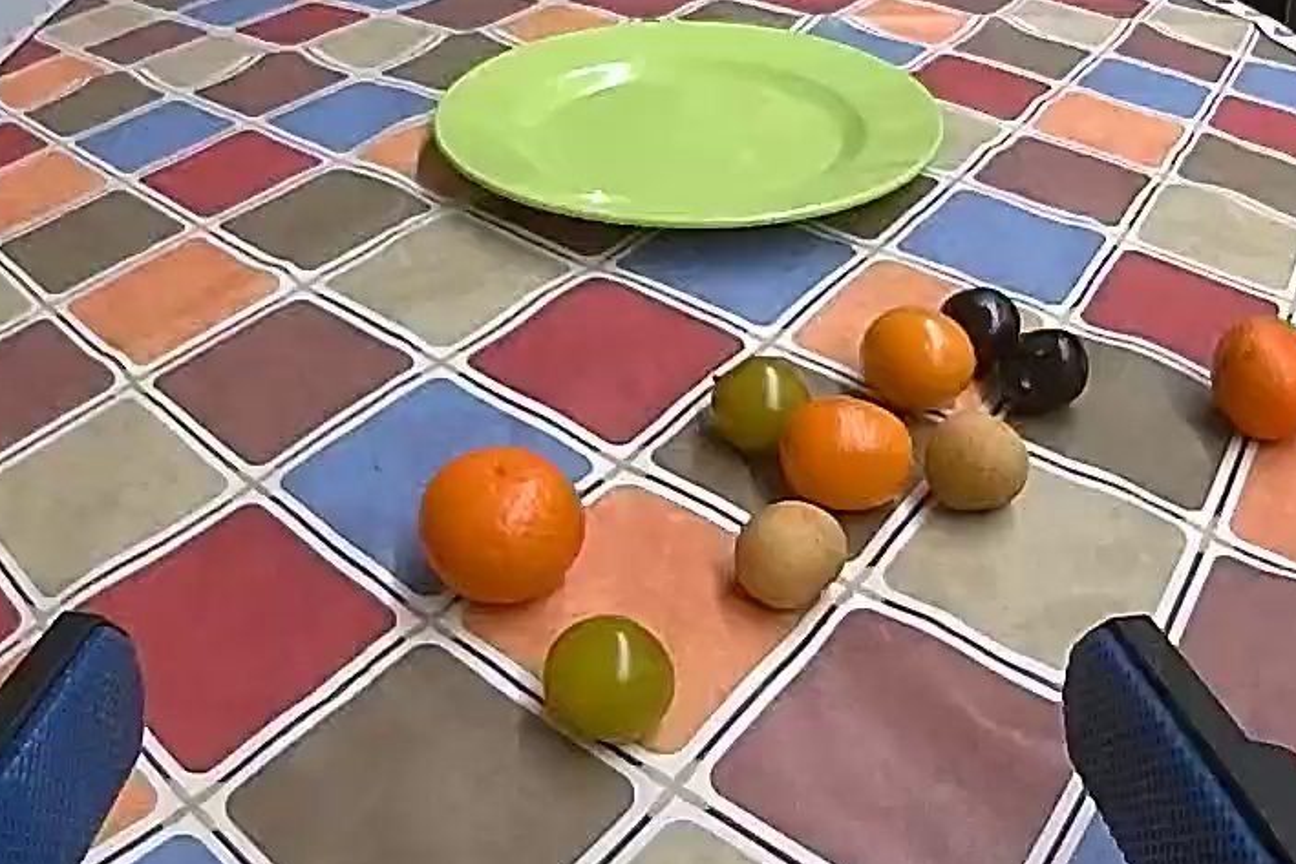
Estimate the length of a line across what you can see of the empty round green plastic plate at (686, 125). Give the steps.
True size ≈ 22.0 cm
Opposite edges: (434, 112), (942, 138)
Size in the image = √((942 − 434)² + (138 − 112)²) = 509 px
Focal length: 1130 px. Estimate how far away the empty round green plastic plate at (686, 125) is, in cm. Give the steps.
Distance = focal length × true size / size in the image = 1130 × 22.0 / 509 = 48.8 cm
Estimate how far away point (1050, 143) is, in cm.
49.5
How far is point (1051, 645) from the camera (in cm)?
25.1
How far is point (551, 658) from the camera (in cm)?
23.6
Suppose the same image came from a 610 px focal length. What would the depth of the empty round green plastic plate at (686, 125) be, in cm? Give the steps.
Distance = focal length × true size / size in the image = 610 × 22.0 / 509 = 26.4 cm
